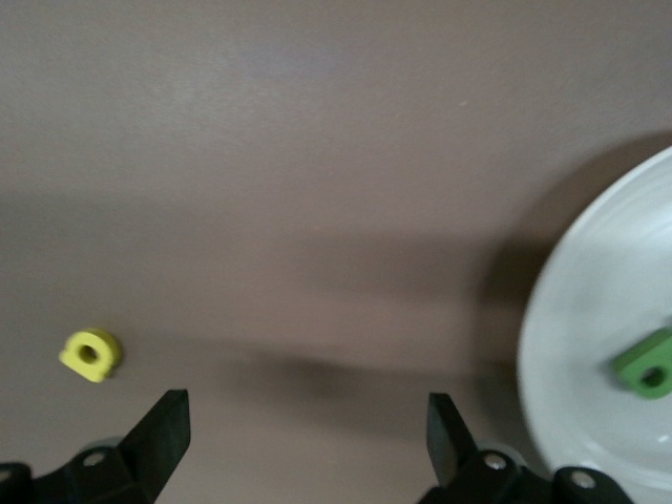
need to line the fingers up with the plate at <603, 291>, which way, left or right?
Should be right.
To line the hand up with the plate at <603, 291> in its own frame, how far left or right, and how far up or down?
The gripper should go 5.3 inches to the right and 1.5 inches up.
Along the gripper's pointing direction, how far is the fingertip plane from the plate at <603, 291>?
1.1 inches more.
